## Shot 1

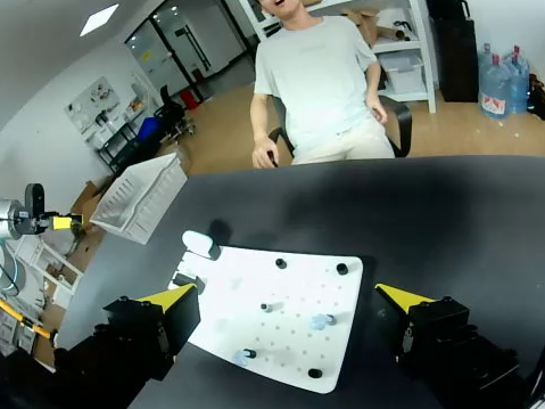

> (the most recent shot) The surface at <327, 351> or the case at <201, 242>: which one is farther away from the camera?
The case at <201, 242>, I'd say.
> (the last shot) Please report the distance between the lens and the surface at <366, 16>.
The depth is 120.6 centimeters.
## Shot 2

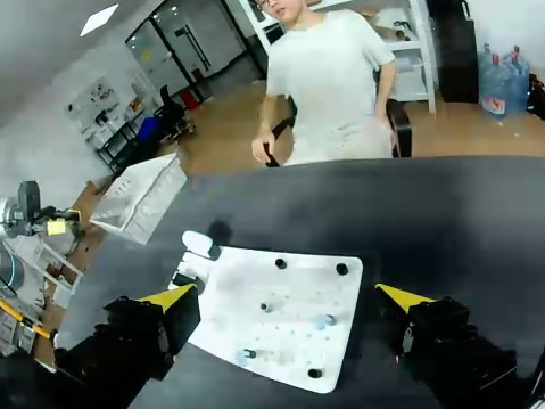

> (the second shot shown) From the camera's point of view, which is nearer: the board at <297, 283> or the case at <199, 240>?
The board, it seems.
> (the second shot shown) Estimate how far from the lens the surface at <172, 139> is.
342.7 centimeters.
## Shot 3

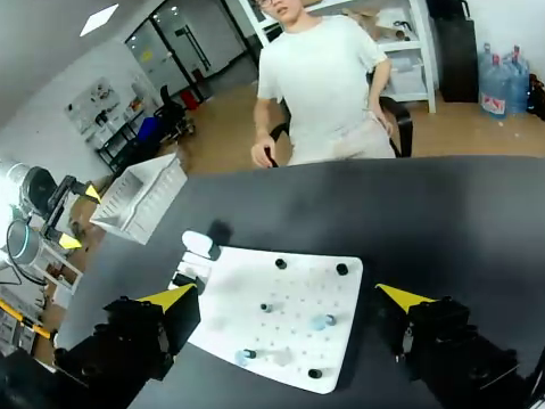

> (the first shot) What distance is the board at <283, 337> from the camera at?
Approximately 23.9 centimeters.
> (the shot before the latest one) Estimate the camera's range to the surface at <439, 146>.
I'd estimate 123.9 centimeters.
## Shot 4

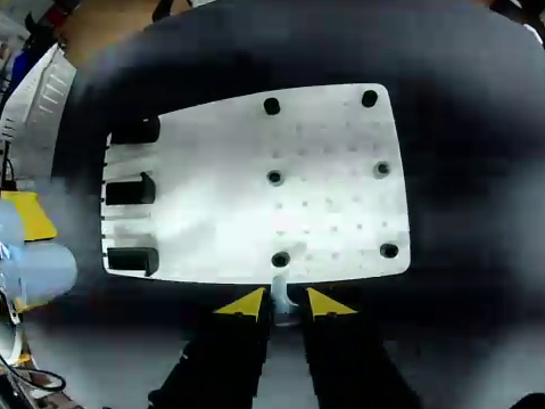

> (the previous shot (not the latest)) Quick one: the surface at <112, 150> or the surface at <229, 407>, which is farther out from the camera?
The surface at <112, 150>, I'd say.
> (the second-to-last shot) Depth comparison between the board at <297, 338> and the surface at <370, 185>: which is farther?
The more distant is the surface at <370, 185>.
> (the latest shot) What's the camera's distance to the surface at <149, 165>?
21.0 centimeters, roughly.
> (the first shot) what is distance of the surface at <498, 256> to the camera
Roughly 17.6 centimeters.
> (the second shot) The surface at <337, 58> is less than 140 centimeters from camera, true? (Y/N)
Y.
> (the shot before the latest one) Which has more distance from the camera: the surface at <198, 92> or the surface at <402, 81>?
The surface at <198, 92> is deeper.
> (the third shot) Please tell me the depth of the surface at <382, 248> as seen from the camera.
26.4 centimeters.
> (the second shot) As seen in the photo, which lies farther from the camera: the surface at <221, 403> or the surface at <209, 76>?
It's the surface at <209, 76>.
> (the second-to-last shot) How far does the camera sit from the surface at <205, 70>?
Roughly 415.5 centimeters.
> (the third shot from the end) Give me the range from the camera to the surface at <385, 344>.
About 19.1 centimeters.
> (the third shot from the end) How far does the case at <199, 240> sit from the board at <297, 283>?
Somewhere around 16.8 centimeters.
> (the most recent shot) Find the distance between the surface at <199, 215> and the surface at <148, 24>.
Roughly 32.2 centimeters.
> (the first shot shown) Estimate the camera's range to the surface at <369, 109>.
The surface at <369, 109> sits about 81.3 centimeters away.
